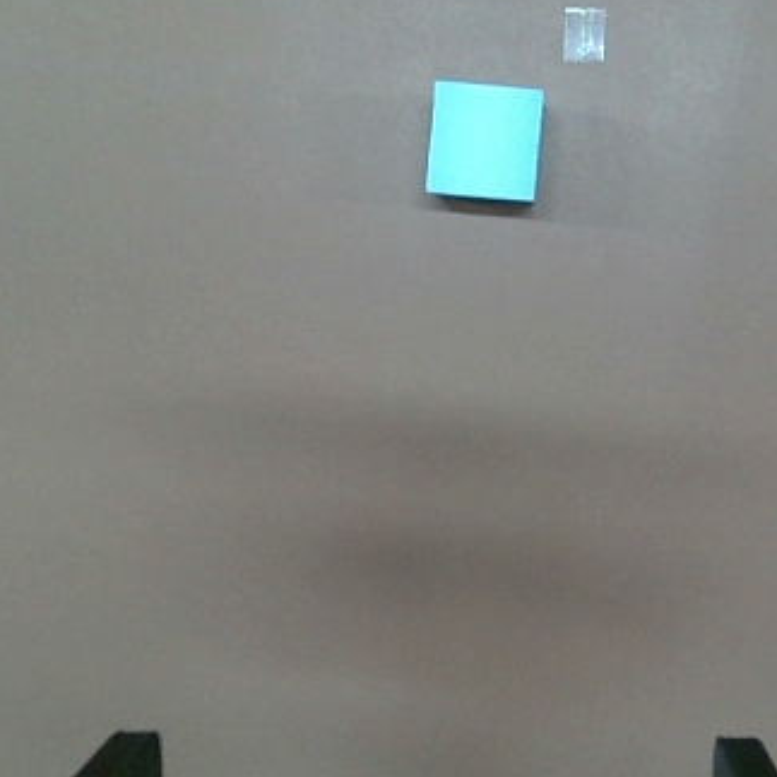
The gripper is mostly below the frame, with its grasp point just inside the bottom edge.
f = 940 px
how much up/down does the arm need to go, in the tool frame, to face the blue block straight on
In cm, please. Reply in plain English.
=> 17.9 centimetres up in the tool frame.
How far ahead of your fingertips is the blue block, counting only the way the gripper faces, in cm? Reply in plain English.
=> Around 36.8 centimetres forward.
